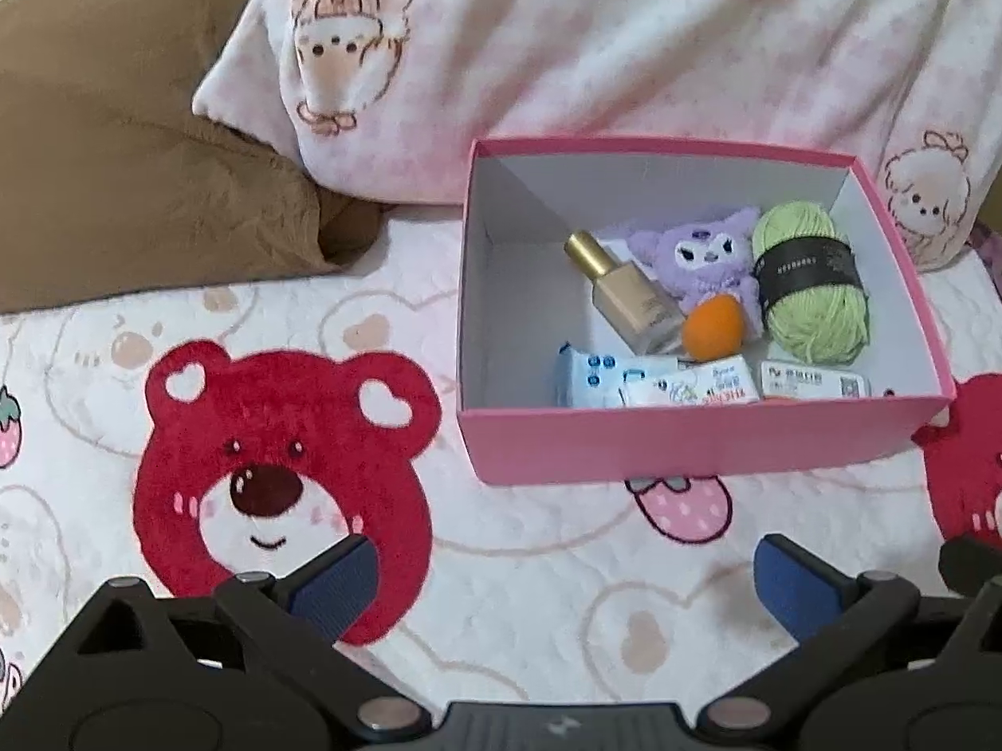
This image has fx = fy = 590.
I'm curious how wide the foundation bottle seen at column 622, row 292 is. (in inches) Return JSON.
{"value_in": 1.6}

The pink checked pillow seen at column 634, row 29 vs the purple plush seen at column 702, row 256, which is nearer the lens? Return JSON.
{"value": "pink checked pillow"}

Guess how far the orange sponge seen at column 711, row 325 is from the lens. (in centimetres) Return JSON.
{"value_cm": 37.7}

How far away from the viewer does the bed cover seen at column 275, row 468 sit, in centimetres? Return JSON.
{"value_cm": 37.4}

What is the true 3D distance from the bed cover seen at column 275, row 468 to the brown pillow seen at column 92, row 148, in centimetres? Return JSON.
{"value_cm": 34.0}

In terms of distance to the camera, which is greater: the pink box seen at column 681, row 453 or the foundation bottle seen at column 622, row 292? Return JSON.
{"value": "foundation bottle"}

